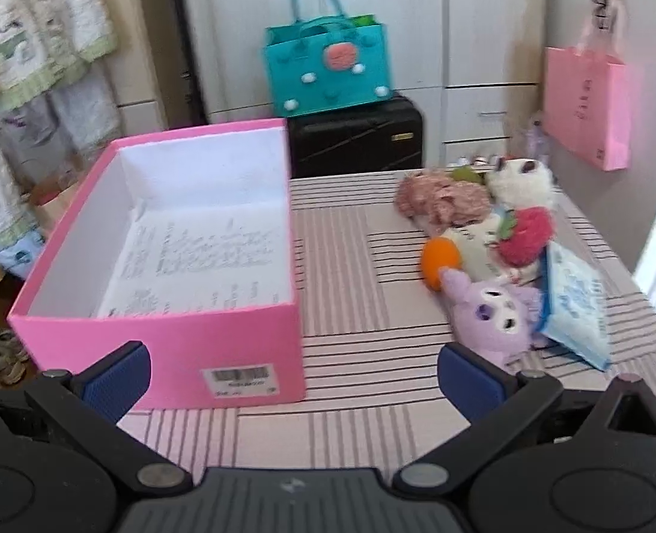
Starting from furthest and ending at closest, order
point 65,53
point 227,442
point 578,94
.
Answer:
point 578,94 → point 65,53 → point 227,442

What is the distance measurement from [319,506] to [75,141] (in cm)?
138.8

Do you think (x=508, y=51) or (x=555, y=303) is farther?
(x=508, y=51)

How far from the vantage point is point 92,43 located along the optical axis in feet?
3.090

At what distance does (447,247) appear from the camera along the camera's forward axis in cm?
41.2

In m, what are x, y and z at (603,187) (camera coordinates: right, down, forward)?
(0.742, -0.199, 1.024)

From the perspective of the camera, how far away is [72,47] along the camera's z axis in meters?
0.920

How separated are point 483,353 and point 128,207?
1.397 ft

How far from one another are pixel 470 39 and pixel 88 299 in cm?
122.0

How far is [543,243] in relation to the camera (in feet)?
1.277

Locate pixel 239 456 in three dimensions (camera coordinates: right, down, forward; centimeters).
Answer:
(-6.1, 13.7, 29.8)

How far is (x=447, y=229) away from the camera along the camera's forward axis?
1.509 feet

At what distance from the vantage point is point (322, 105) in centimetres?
104.9

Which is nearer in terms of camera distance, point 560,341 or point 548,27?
point 560,341

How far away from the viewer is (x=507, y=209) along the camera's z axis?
18.61 inches

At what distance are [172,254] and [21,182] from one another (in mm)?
1294

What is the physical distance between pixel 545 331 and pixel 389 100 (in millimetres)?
919

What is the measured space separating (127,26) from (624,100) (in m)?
1.332

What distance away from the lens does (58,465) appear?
5.6 cm

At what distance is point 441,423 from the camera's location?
312 millimetres

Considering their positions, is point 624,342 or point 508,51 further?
point 508,51

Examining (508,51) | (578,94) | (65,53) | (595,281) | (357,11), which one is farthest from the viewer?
(508,51)

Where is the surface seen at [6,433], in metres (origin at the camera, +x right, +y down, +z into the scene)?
(-0.055, 0.031, 0.060)
